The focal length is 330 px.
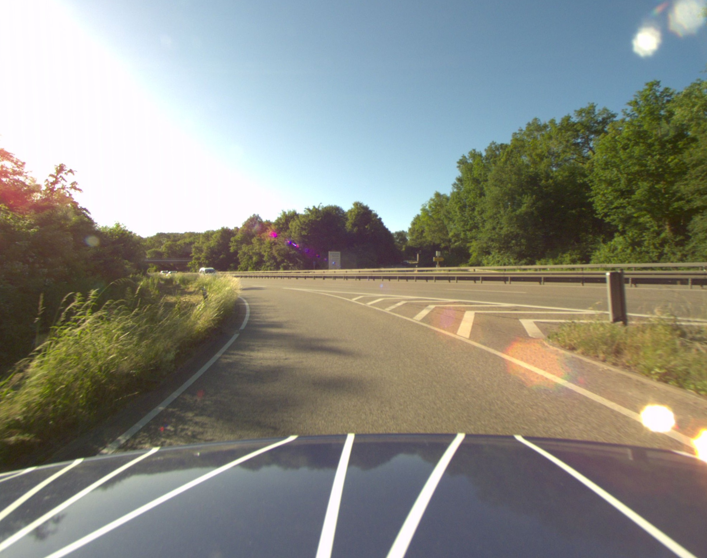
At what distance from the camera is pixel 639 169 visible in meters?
27.9

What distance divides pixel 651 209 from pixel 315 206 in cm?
5396

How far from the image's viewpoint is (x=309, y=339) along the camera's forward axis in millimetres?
7662

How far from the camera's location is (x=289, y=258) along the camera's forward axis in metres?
71.4

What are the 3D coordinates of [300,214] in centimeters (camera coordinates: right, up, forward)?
(-1147, 1405, 7046)

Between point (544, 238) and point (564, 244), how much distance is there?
463 centimetres

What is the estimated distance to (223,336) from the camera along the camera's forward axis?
8.72m

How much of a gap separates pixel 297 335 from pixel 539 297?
9972mm

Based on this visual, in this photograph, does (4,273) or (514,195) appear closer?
(4,273)

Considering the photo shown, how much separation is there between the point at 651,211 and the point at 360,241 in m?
48.2

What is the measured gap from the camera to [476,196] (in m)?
47.6

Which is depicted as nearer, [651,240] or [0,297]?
[0,297]

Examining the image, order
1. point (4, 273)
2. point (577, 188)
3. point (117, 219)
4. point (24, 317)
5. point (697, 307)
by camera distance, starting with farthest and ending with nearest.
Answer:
point (577, 188), point (117, 219), point (697, 307), point (4, 273), point (24, 317)

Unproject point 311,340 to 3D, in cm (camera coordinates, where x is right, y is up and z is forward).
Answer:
(-97, -143, 759)

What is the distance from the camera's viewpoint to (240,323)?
10567 mm

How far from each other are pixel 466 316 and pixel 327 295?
31.1ft

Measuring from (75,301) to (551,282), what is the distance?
21475 millimetres

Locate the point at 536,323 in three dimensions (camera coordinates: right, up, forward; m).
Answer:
(4.52, -1.10, 8.09)

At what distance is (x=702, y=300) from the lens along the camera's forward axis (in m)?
10.3

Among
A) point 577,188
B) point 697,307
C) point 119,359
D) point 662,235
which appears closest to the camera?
point 119,359

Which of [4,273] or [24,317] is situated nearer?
[24,317]

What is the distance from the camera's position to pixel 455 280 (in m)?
24.5

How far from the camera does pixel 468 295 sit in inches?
572
